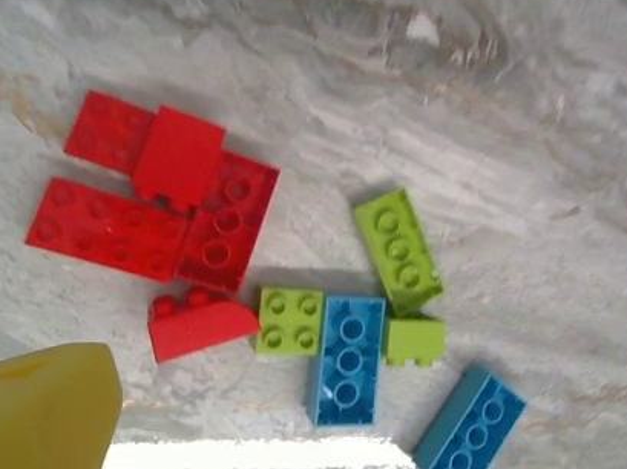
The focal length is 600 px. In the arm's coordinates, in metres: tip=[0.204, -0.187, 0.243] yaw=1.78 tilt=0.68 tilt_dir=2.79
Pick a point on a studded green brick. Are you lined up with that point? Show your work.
Studded green brick: pixel (416, 337)
Going straight down, the gripper lands at: (222, 273)
Gap right in the picture: about 0.096 m
Gap up in the picture: about -0.036 m
Picture right, in the arm's axes = (cos(yaw), sin(yaw)) = (cos(1.78), sin(1.78)) = (-0.208, 0.978)
Picture up, in the arm's axes = (-sin(yaw), cos(yaw)) = (-0.978, -0.208)
Move = gap right * picture right + gap up * picture up = 0.096 * (-0.208, 0.978) + (-0.036) * (-0.978, -0.208) = (0.015, 0.101) m
Goal = tip + move = (0.204, -0.187) + (0.015, 0.101) = (0.219, -0.086) m
Distance to move = sqrt(0.015^2 + 0.101^2) = 0.102 m
Lined up (within 0.02 m)? 0.102 >= 0.02, so no
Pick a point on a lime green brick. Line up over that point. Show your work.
Lime green brick: pixel (290, 314)
Going straight down, the gripper lands at: (222, 273)
Gap right in the picture: about 0.033 m
Gap up in the picture: about -0.021 m
Picture right, in the arm's axes = (cos(yaw), sin(yaw)) = (cos(1.78), sin(1.78)) = (-0.208, 0.978)
Picture up, in the arm's axes = (-sin(yaw), cos(yaw)) = (-0.978, -0.208)
Move = gap right * picture right + gap up * picture up = 0.033 * (-0.208, 0.978) + (-0.021) * (-0.978, -0.208) = (0.014, 0.037) m
Goal = tip + move = (0.204, -0.187) + (0.014, 0.037) = (0.218, -0.150) m
Distance to move = sqrt(0.014^2 + 0.037^2) = 0.040 m
Already lined up (within 0.02 m)? 0.040 >= 0.02, so no
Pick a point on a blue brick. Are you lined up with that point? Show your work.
Blue brick: pixel (460, 445)
Going straight down, the gripper lands at: (222, 273)
Gap right in the picture: about 0.130 m
Gap up in the picture: about -0.098 m
Picture right, in the arm's axes = (cos(yaw), sin(yaw)) = (cos(1.78), sin(1.78)) = (-0.208, 0.978)
Picture up, in the arm's axes = (-sin(yaw), cos(yaw)) = (-0.978, -0.208)
Move = gap right * picture right + gap up * picture up = 0.130 * (-0.208, 0.978) + (-0.098) * (-0.978, -0.208) = (0.069, 0.148) m
Goal = tip + move = (0.204, -0.187) + (0.069, 0.148) = (0.273, -0.039) m
Distance to move = sqrt(0.069^2 + 0.148^2) = 0.163 m
Lined up (within 0.02 m)? 0.163 >= 0.02, so no
